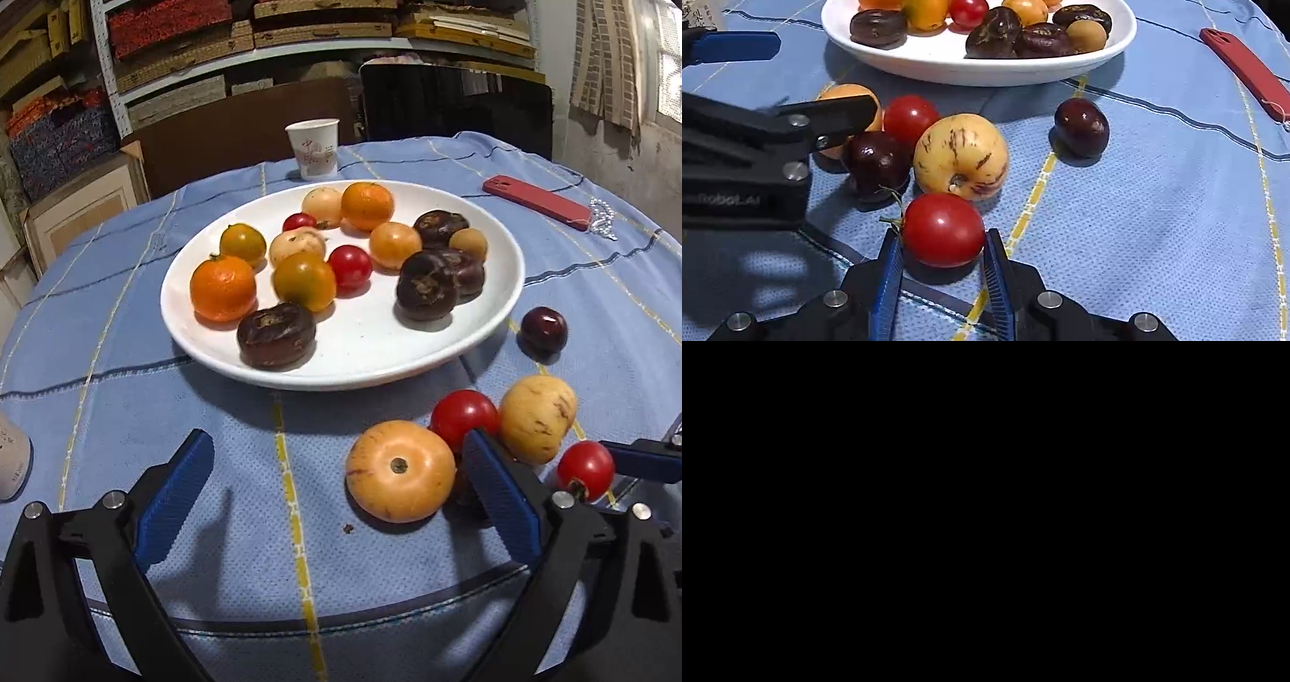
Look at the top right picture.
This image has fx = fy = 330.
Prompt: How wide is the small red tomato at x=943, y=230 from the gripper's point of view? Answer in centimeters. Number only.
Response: 3.0

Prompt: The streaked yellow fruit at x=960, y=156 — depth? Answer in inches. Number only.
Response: 5.1

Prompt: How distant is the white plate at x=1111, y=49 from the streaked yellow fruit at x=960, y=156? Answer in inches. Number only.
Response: 4.6

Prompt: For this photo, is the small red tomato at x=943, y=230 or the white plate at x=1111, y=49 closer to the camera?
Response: small red tomato

